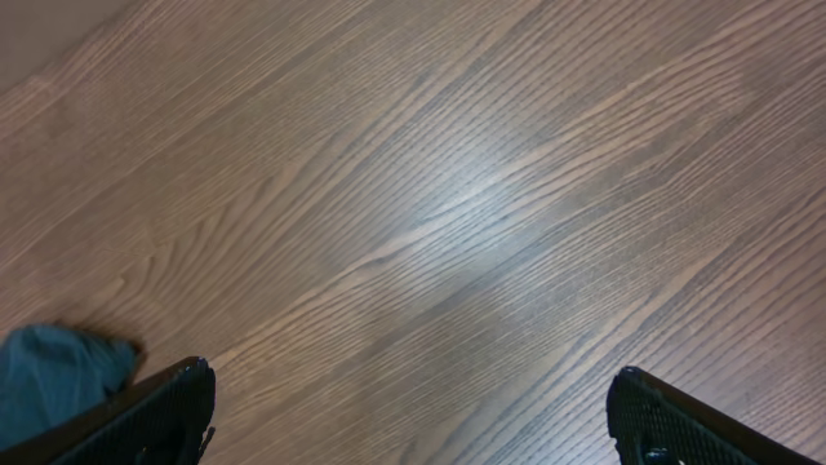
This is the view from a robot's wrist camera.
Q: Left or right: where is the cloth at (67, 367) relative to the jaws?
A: Left
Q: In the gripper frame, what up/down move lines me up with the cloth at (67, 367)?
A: Down by 20.4 centimeters
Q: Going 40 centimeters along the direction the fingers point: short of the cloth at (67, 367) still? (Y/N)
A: N
